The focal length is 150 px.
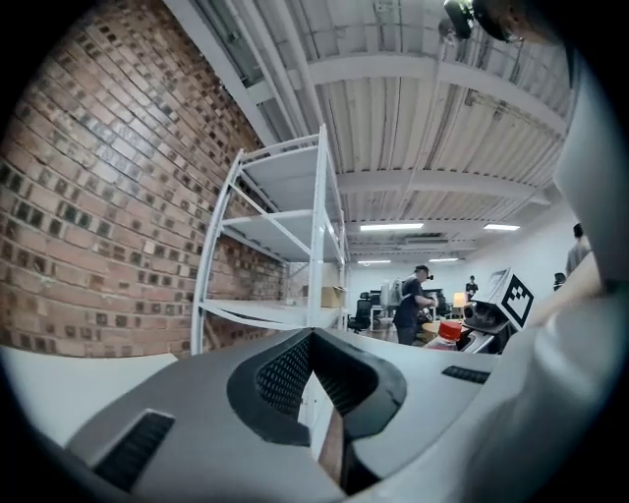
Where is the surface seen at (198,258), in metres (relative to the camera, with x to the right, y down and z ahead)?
(-0.601, 0.046, 0.653)

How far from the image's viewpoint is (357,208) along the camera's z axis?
3182 mm

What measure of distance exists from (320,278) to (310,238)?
15.95 inches

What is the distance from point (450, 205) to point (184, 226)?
4209 millimetres

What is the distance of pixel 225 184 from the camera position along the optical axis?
76.2 cm

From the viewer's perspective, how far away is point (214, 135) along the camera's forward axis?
0.675 meters

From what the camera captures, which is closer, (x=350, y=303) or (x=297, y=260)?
(x=297, y=260)

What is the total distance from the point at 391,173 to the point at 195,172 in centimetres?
240.9

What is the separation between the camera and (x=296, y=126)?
1.197m

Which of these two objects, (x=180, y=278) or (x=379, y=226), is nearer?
(x=180, y=278)

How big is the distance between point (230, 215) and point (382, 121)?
1909 millimetres

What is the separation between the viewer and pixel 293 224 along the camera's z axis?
0.689 m

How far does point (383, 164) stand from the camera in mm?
1954

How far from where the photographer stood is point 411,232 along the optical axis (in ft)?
12.498

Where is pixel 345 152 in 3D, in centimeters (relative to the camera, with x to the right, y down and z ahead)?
(43.7, -137.7, 185.9)

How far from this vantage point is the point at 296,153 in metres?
0.765

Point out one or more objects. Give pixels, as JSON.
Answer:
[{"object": "bottle", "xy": [450, 332]}]

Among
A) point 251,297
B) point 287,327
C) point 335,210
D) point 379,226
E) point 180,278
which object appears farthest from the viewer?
point 379,226
